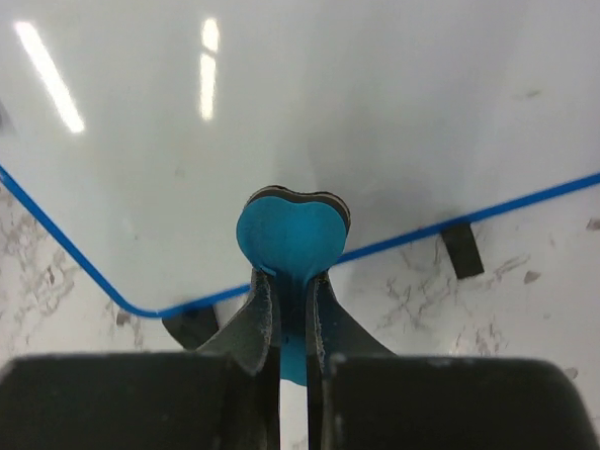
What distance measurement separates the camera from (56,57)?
173mm

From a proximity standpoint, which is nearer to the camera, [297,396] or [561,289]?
[561,289]

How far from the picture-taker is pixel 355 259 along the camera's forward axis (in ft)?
0.73

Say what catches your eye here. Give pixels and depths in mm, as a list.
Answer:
- blue eraser (289,233): 127 mm

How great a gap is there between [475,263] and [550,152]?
6.9 centimetres

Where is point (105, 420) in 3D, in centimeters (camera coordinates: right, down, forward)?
(-1.5, 1.5, 3.1)

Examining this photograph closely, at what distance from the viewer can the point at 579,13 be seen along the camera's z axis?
16.5 cm

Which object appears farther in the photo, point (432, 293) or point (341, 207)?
point (432, 293)

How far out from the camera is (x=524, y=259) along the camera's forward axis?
0.20 meters

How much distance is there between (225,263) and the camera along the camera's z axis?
0.742 feet

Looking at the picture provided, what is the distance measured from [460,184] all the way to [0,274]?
1.068 feet

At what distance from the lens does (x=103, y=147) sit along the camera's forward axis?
7.49 inches

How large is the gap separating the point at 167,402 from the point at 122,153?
18.3 centimetres

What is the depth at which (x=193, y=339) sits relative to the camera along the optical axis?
22.9cm

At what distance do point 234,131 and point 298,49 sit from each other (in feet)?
0.15

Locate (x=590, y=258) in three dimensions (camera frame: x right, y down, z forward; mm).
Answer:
(144, 16, 192)

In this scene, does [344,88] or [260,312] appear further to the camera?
[344,88]

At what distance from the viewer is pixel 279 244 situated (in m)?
0.13
